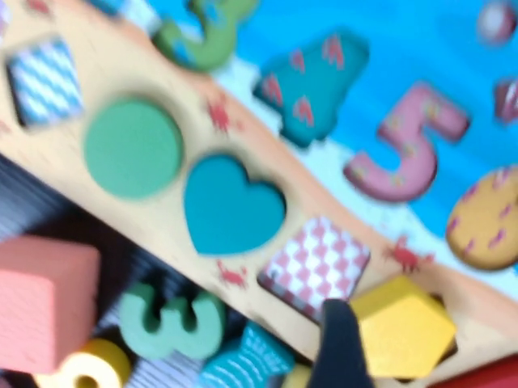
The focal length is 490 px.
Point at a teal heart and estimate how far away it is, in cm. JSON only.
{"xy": [235, 213], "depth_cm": 16.5}
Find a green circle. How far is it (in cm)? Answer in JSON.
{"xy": [133, 143], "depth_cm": 16.4}
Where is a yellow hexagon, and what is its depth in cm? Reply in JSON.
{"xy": [407, 331], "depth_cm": 16.3}
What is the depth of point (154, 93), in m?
0.16
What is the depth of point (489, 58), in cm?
14.4
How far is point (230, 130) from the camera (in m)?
0.16
